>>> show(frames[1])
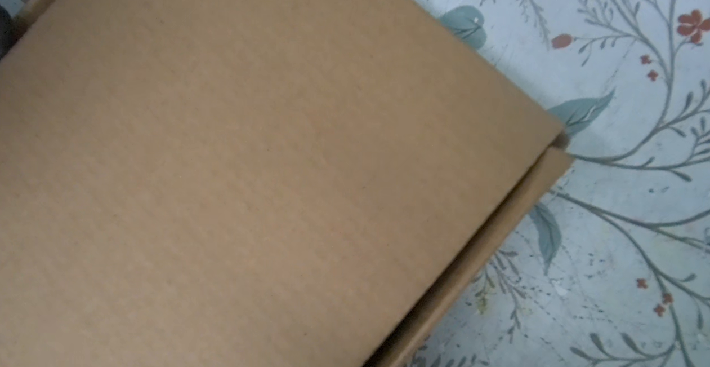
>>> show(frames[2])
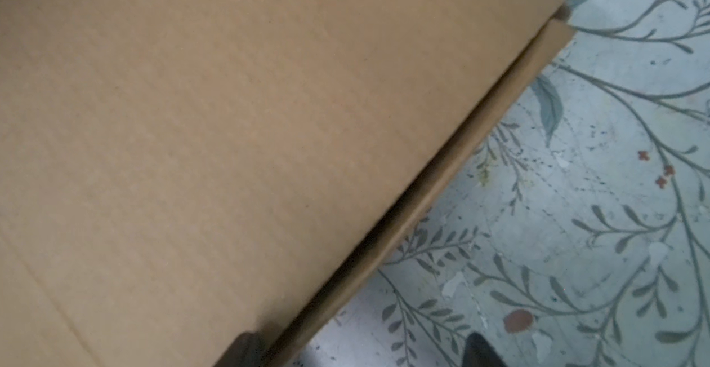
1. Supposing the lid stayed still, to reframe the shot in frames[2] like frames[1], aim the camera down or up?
up
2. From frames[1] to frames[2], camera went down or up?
down
